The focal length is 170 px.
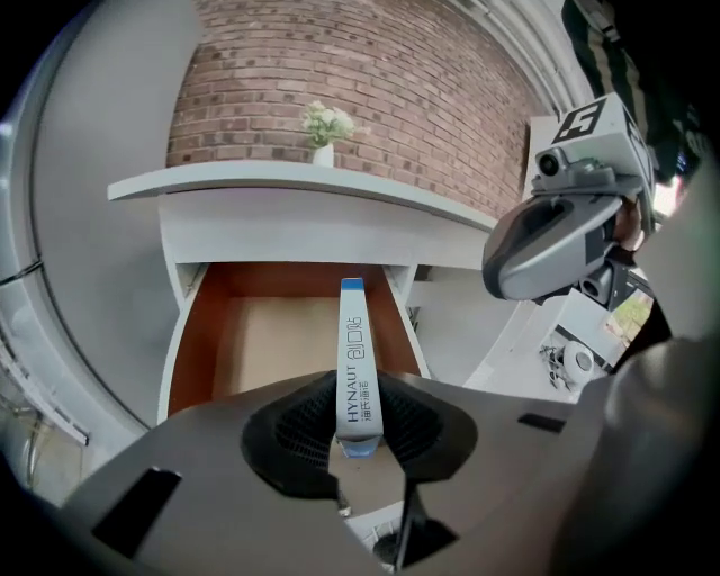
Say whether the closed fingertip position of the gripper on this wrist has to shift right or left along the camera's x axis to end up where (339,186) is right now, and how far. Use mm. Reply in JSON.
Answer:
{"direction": "left", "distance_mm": 22}

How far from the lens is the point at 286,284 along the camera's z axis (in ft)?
0.984

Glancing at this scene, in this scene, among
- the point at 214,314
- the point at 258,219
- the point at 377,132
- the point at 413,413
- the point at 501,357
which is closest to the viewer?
the point at 413,413

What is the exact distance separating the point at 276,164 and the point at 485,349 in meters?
0.886

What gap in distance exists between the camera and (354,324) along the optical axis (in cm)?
11.9

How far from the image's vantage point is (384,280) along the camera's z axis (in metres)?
0.290

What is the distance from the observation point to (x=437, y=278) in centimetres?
80.5

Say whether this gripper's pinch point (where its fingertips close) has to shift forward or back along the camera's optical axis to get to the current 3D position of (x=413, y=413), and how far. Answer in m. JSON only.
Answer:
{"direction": "back", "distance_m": 0.048}

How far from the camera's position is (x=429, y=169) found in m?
0.710

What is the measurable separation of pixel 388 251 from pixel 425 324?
80.4 centimetres

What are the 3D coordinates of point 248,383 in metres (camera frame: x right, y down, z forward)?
(-0.166, 0.142, 0.213)

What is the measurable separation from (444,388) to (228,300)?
0.354m

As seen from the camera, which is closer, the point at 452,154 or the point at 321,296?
the point at 321,296

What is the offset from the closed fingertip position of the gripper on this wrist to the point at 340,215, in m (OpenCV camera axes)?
(-0.027, -0.137, 0.070)

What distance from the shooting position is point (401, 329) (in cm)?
23.6

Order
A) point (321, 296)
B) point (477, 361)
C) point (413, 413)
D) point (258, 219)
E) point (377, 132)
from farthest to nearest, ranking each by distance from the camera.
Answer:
point (477, 361) > point (377, 132) > point (321, 296) > point (258, 219) > point (413, 413)

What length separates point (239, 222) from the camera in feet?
0.493

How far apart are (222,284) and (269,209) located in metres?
0.187

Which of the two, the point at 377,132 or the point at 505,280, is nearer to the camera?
the point at 505,280

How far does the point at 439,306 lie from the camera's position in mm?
815

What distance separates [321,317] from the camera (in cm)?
31.7

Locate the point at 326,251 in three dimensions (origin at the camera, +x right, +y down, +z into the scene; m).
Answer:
(-0.036, -0.046, 0.197)

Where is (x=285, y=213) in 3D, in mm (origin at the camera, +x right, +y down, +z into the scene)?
(-75, -80, 162)

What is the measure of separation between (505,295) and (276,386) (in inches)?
5.32

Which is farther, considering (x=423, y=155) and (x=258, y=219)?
(x=423, y=155)

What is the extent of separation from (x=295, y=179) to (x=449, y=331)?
890 millimetres

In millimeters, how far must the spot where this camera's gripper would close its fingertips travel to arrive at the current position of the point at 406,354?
129
